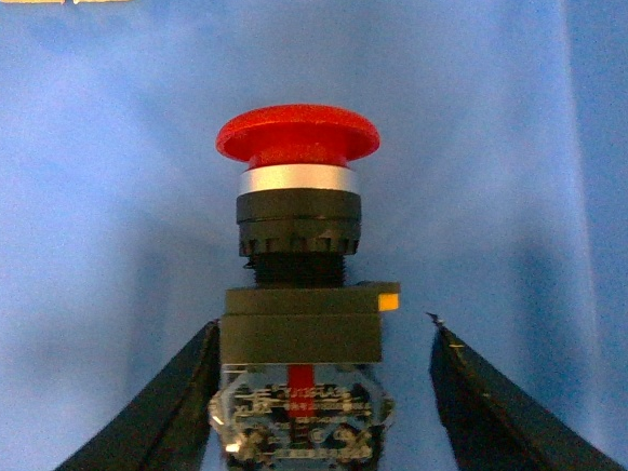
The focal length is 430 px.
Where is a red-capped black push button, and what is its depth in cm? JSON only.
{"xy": [299, 151], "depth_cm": 8.9}
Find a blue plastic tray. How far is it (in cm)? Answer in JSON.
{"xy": [66, 205], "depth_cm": 12.5}
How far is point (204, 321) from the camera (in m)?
0.12
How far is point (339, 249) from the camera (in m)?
0.09
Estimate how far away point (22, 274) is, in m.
0.12
